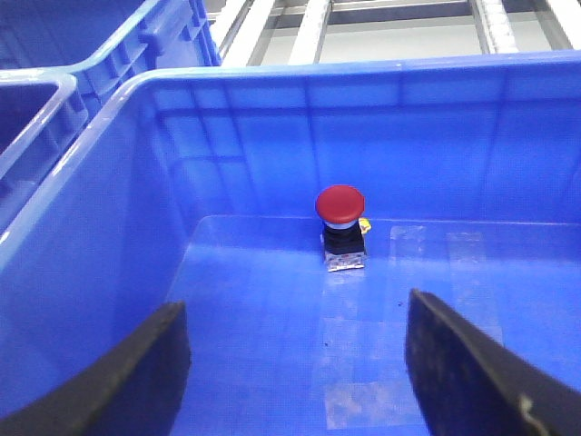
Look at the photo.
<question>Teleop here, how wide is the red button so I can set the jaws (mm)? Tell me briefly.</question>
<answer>37 millimetres wide.</answer>
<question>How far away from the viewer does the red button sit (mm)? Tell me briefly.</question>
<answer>339 millimetres, roughly.</answer>
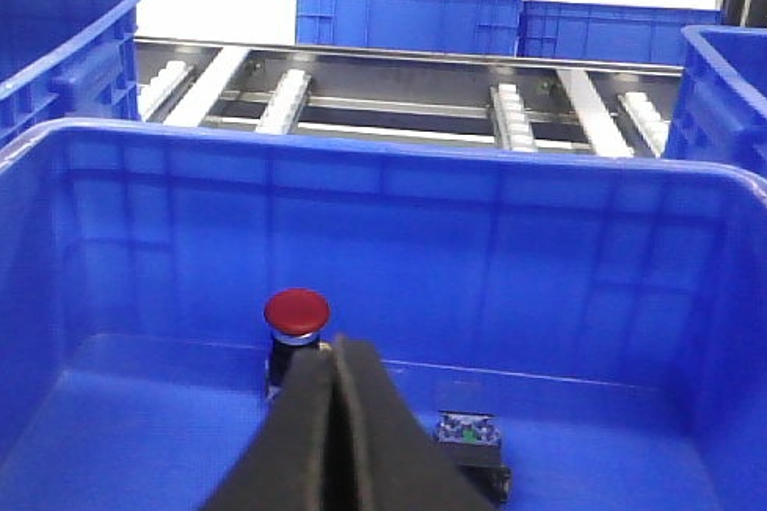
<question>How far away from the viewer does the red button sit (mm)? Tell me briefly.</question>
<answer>441 millimetres, roughly.</answer>
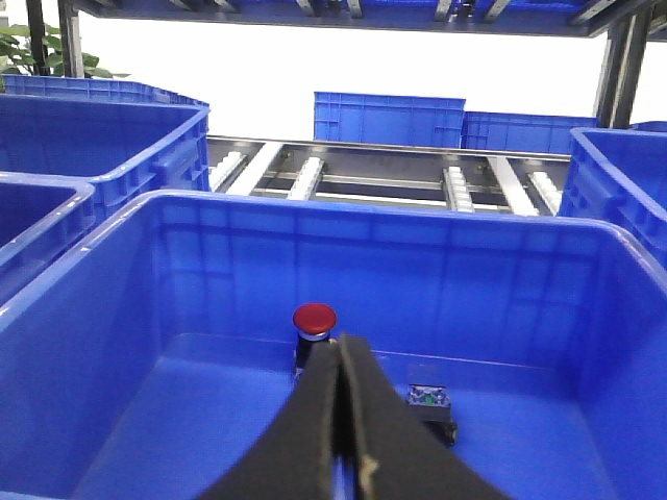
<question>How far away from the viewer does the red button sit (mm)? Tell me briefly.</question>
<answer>441 millimetres, roughly.</answer>
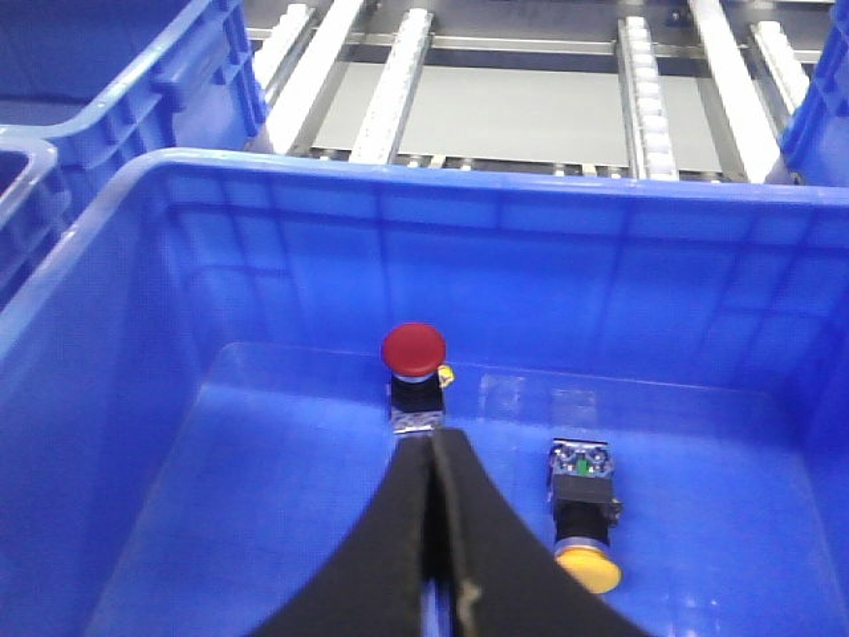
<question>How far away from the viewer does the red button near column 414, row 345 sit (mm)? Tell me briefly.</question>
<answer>376 millimetres, roughly.</answer>
